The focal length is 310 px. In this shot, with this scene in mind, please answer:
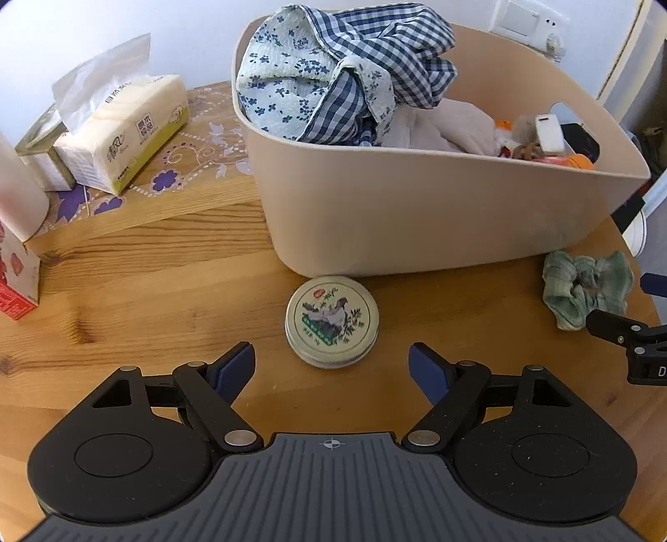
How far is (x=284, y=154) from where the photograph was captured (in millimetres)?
100

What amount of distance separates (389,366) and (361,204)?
4.13 inches

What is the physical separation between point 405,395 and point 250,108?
170mm

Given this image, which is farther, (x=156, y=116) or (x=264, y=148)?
(x=156, y=116)

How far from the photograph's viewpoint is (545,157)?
0.176 m

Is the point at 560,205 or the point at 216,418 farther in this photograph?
the point at 560,205

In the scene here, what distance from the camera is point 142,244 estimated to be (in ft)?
0.690

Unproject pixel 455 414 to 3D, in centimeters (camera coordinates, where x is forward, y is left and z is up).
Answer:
(6.9, -3.1, -3.6)

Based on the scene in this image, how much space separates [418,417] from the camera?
0.543ft

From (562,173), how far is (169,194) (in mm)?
275

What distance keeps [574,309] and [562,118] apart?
56.8 cm

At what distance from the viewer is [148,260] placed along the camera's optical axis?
20.4cm

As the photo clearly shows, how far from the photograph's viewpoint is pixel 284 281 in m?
0.203

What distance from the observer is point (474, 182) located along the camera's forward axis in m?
0.110

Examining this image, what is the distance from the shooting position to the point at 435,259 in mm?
182

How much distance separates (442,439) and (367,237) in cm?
10.2

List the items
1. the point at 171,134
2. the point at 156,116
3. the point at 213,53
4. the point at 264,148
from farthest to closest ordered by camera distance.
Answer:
the point at 213,53, the point at 171,134, the point at 156,116, the point at 264,148

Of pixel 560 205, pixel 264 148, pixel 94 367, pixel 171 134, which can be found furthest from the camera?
pixel 171 134

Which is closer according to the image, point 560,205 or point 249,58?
point 249,58

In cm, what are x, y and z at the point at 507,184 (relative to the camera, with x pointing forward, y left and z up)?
(11.2, -7.3, 3.7)

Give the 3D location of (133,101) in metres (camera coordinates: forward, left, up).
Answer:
(0.202, 0.176, 0.151)

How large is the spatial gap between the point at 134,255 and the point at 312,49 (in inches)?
7.56

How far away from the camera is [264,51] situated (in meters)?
0.105
